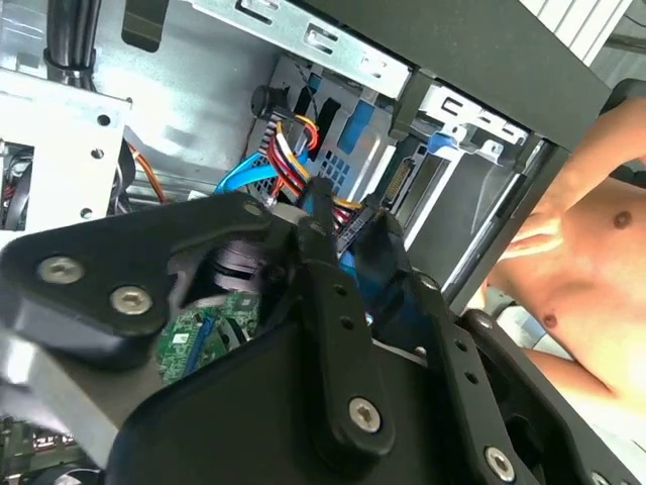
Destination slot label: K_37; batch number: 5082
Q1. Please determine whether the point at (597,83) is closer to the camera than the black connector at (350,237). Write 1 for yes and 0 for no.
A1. 0

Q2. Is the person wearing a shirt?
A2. No, the person's chest is bare.

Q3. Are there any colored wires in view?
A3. Yes, there are red, yellow and other colored wires.

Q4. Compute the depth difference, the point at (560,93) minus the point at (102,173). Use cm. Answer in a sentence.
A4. The range offset of the point at (560,93) beyond the point at (102,173) is 6.8 centimetres.

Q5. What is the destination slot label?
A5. The destination slot label is K_37.

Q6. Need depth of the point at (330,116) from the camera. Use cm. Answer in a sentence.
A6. The distance from the camera to the point at (330,116) is 23.0 centimetres.

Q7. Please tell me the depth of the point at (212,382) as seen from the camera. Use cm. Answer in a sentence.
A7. From where the picture was taken, the point at (212,382) is about 6.4 centimetres away.

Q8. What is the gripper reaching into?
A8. An open computer case

